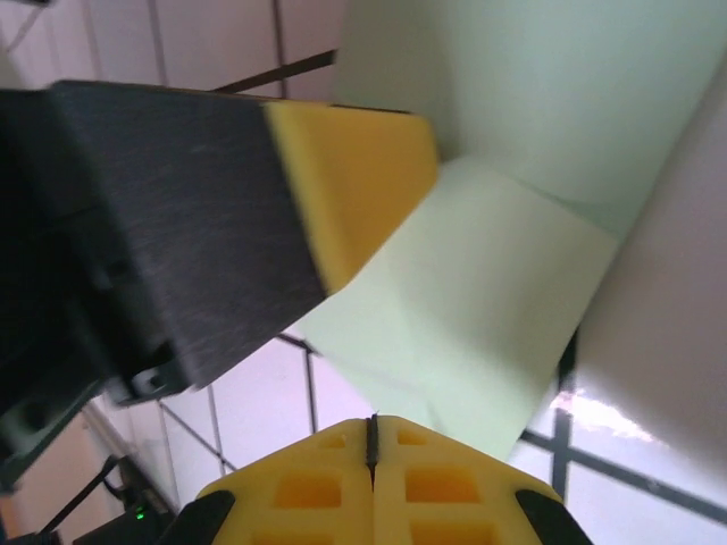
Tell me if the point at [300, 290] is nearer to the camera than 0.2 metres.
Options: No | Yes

Yes

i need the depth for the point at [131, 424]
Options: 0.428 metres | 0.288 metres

0.428 metres

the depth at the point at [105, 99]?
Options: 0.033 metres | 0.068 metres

0.068 metres

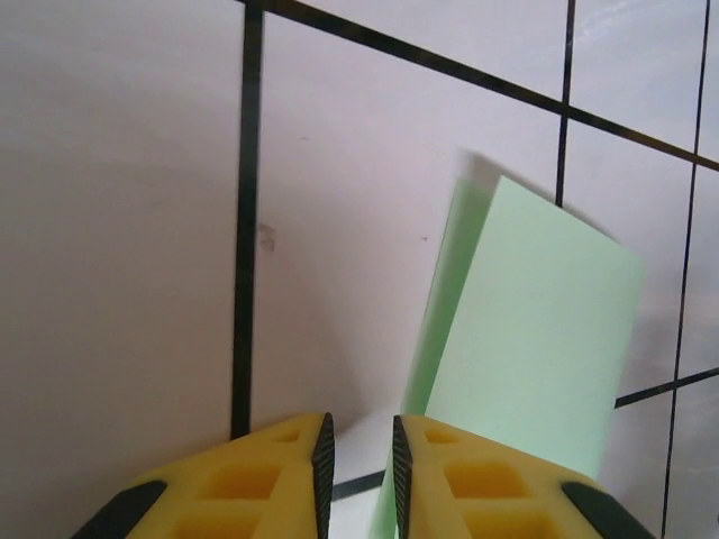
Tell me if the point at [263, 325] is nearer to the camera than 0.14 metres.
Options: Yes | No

Yes

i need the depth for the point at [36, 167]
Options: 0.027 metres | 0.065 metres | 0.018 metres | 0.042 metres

0.065 metres

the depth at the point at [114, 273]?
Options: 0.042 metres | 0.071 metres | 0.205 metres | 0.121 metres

0.071 metres

